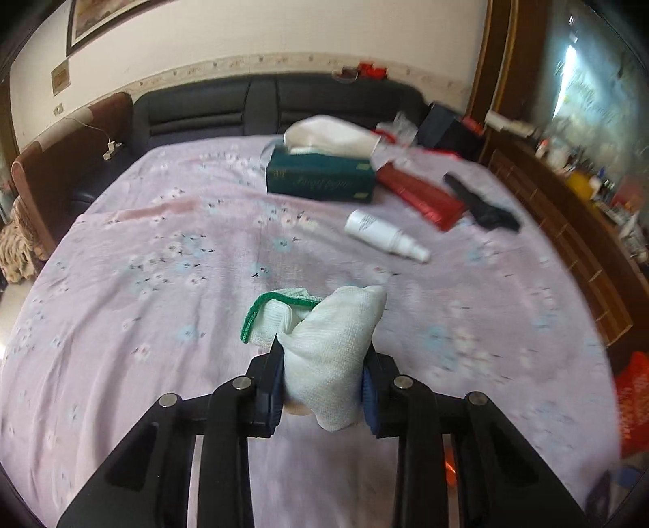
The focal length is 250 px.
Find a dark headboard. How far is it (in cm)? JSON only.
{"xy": [264, 106], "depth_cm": 106.6}
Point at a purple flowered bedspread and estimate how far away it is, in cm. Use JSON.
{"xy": [162, 284], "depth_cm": 21.7}
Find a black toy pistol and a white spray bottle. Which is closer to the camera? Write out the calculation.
Black toy pistol: pixel (483, 205), depth ~ 34.7 cm
White spray bottle: pixel (385, 236), depth ~ 26.3 cm
Depths: 26.3 < 34.7
Answer: white spray bottle
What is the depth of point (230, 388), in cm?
7.4
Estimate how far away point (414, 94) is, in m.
1.080
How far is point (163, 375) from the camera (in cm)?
15.9
